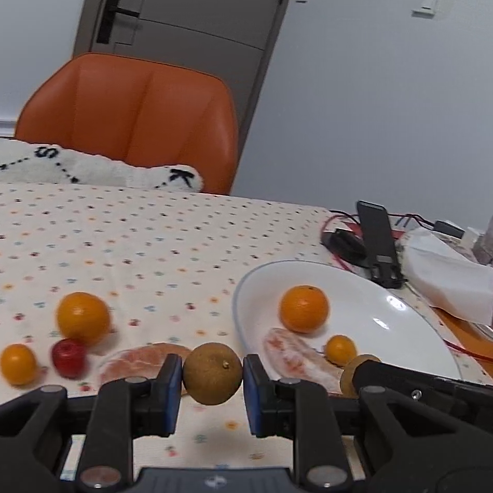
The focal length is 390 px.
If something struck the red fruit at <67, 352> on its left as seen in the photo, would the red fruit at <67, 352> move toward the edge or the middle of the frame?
the middle
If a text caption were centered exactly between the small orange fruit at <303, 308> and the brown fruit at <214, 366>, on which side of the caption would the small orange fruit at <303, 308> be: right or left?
right
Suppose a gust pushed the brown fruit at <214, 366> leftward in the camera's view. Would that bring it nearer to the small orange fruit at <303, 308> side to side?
no
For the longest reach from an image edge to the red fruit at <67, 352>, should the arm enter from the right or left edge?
right
